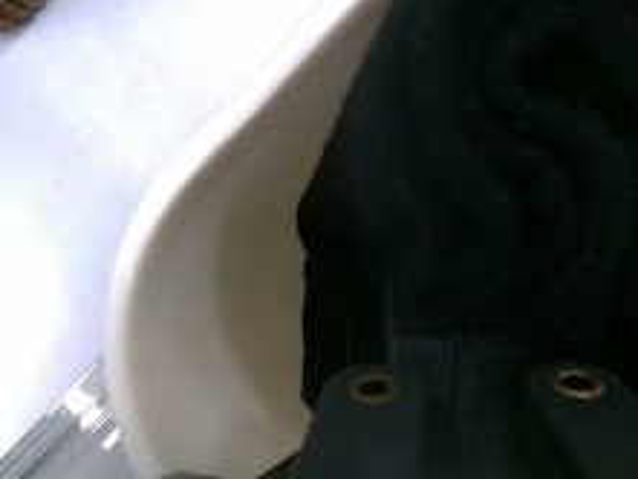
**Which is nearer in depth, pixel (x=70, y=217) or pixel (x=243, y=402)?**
Pixel (x=243, y=402)

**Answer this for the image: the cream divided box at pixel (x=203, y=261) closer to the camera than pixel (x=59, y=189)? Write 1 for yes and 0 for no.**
1

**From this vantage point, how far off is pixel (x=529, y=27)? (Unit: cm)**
6.2 centimeters

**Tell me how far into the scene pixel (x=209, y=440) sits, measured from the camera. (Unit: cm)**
6.2 centimeters

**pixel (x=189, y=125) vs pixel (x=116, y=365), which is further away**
Pixel (x=189, y=125)

